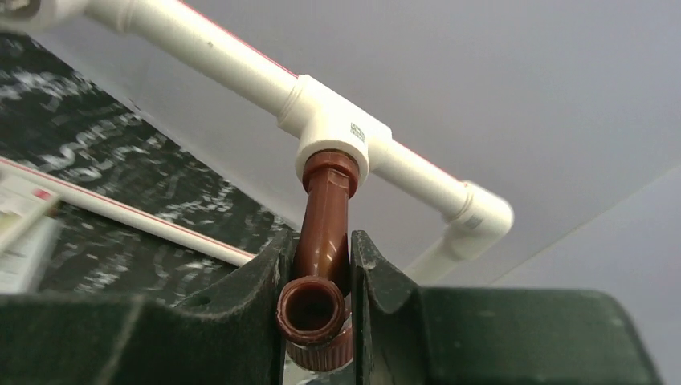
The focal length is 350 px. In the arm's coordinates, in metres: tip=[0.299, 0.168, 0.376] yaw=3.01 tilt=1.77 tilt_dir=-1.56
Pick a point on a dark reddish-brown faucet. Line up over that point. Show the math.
Dark reddish-brown faucet: at (324, 241)
Spot straight below the gripper: (322, 237)
Offset right in the picture ≈ -0.007 m
Offset up in the picture ≈ -0.017 m
Picture right, in the arm's axes = (cos(yaw), sin(yaw)) = (cos(3.01), sin(3.01)) = (-0.991, 0.131)
Picture up, in the arm's axes = (-sin(yaw), cos(yaw)) = (-0.131, -0.991)
Move = offset right × picture right + offset up × picture up = -0.007 × (-0.991, 0.131) + (-0.017) × (-0.131, -0.991) = (0.009, 0.016) m
Target = tip + move = (0.299, 0.168) + (0.009, 0.016) = (0.308, 0.184) m
Length of the move = √(0.009² + 0.016²) = 0.018 m
Lined up to begin with (within 0.02 m)? 0.018 < 0.02, so yes
